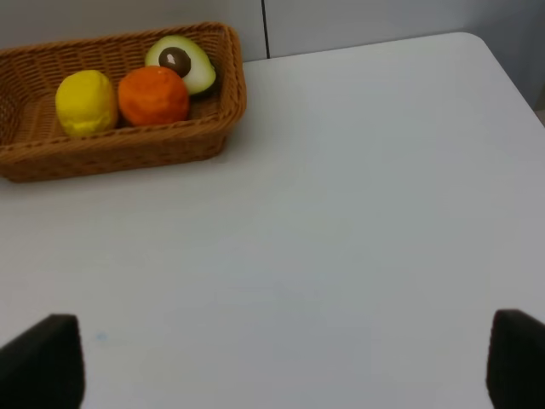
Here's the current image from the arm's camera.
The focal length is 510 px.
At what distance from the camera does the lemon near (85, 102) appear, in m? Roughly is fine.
about 0.52 meters

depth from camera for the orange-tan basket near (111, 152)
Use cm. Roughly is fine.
about 51 centimeters

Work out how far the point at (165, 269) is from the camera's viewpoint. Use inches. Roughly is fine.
about 18 inches

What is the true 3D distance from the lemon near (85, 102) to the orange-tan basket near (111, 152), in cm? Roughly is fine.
about 6 centimeters

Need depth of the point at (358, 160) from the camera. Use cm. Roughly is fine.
about 53 centimeters

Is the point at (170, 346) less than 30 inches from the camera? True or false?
true

